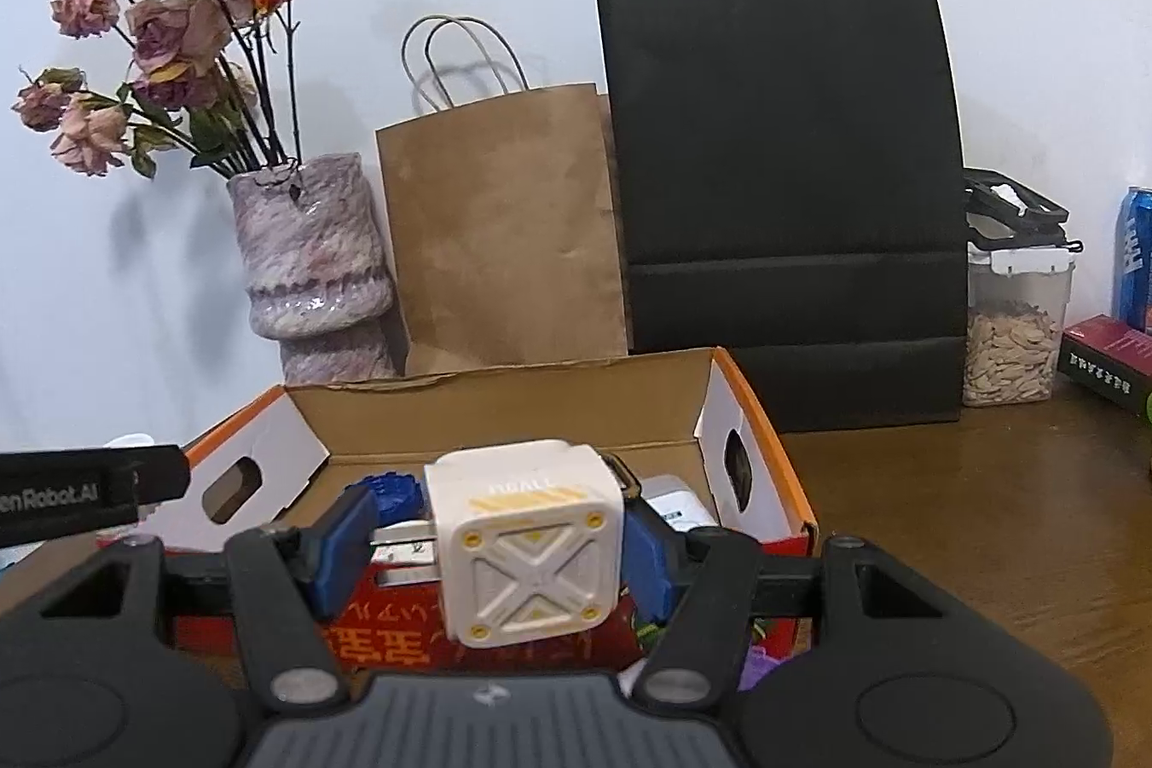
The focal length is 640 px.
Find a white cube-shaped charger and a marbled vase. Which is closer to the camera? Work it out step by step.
White cube-shaped charger: pixel (527, 517), depth ≈ 11.9 cm
Marbled vase: pixel (319, 283), depth ≈ 51.8 cm
Comparison: 11.9 < 51.8
Answer: white cube-shaped charger
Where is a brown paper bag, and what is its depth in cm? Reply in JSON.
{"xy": [499, 187], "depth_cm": 50.3}
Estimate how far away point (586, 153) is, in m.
0.479
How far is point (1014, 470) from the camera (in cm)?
30.3
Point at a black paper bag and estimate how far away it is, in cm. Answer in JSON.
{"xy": [792, 194], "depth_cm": 39.1}
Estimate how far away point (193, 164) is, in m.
0.502
